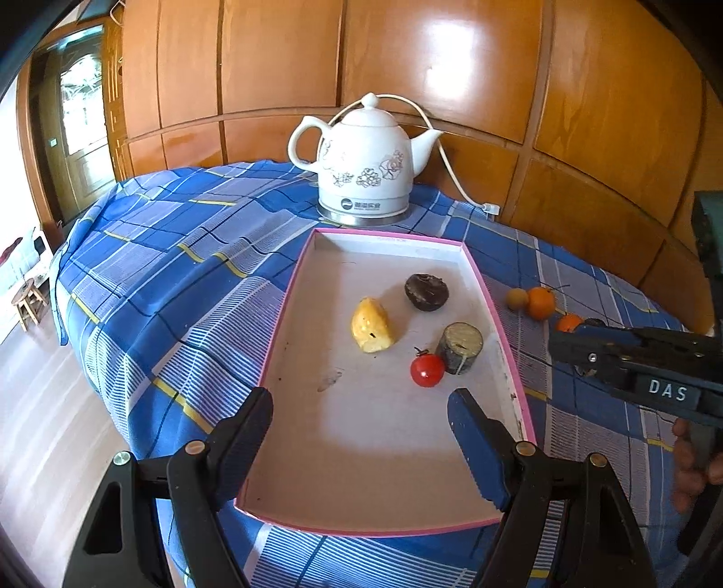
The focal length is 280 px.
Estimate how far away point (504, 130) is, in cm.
37.2
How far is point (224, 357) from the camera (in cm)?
20.4
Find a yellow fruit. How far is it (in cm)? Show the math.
Location: (370, 321)
Edges: (362, 299), (377, 351)
Size in the image = √((377 − 362)² + (351 − 299)²) = 54 px
Physical size ≈ 4.5 cm
Distance from the camera = focal length × physical size ÷ size in the image = 280 × 4.5 ÷ 54 = 23.3 cm
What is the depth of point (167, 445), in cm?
16.2
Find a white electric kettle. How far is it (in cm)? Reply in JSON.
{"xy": [367, 164], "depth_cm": 33.5}
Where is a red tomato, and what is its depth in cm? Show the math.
Location: (428, 366)
Edges: (411, 362), (442, 377)
Size in the image = √((442 − 411)² + (377 − 362)²) = 34 px
Physical size ≈ 2.6 cm
Distance from the camera = focal length × physical size ÷ size in the image = 280 × 2.6 ÷ 34 = 21.4 cm
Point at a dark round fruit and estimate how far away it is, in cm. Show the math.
Location: (425, 291)
Edges: (411, 276), (441, 306)
Size in the image = √((441 − 411)² + (306 − 276)²) = 42 px
Physical size ≈ 4.2 cm
Distance from the camera = focal length × physical size ÷ size in the image = 280 × 4.2 ÷ 42 = 28.0 cm
